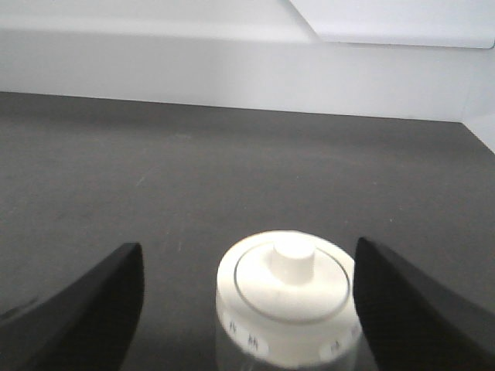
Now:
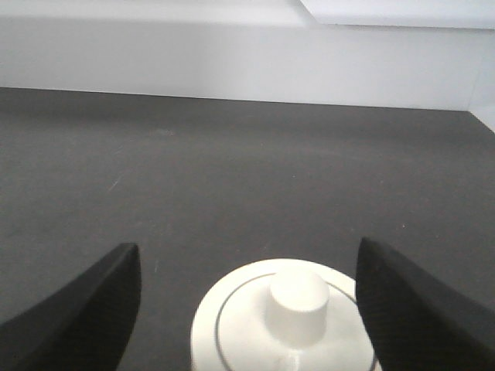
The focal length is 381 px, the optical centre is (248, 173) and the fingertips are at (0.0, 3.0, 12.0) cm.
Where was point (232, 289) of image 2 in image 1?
[246, 249]
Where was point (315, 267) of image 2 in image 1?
[309, 239]
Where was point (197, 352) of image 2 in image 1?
[221, 287]
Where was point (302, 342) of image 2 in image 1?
[295, 282]
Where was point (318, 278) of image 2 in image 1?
[310, 241]
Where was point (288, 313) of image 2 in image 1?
[285, 261]
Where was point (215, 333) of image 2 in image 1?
[233, 276]
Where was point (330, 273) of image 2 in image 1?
[320, 241]
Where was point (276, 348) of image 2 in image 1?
[277, 286]
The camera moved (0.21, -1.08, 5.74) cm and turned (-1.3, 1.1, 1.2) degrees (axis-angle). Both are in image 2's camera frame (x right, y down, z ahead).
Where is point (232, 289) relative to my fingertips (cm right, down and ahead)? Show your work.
In image 1: (246, 249)
Lens distortion: small
Without the rotation = (246, 249) rotated by (1.3, -1.1, -1.2) degrees = (240, 240)
Disparity in y = 240 - 289 = -49 px
Pixels from centre = 240 - 173 = 67 px
Depth = (focal length * move down - pixels from centre * move ahead) / disparity = (381 * (-1.08) - 67 * 5.74) / (-49) = (-411.48 - 384.58) / (-49) = -796.06 / (-49) = 16.2 cm
Right of the camera = (x - centre x) * depth / focal length = (232 - 248) * 16.2 / 381 = -0.7 cm
Down from the camera = (y - centre y) * depth / focal length = (289 - 173) * 16.2 / 381 = 4.9 cm
Offset = (right, down, depth) - fingertips = (-0.7, 4.9, 16.2) - (0.0, 3.0, 12.0) = (-0.7, 1.9, 4.2) cm
Between the fingers? no
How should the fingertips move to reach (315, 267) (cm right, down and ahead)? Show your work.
In image 1: (309, 239)
Lens distortion: small
Without the rotation = (309, 239) rotated by (1.3, -1.1, -1.2) degrees = (303, 229)
Disparity in y = 229 - 267 = -38 px
Pixels from centre = 229 - 173 = 56 px
Depth = (focal length * move down - pixels from centre * move ahead) / disparity = (381 * (-1.08) - 56 * 5.74) / (-38) = (-411.48 - 321.44) / (-38) = -732.92 / (-38) = 19.3 cm
Right of the camera = (x - centre x) * depth / focal length = (315 - 248) * 19.3 / 381 = 3.4 cm
Down from the camera = (y - centre y) * depth / focal length = (267 - 173) * 19.3 / 381 = 4.8 cm
Offset = (right, down, depth) - fingertips = (3.4, 4.8, 19.3) - (0.0, 3.0, 12.0) = (3.4, 1.8, 7.3) cm
Between the fingers? no
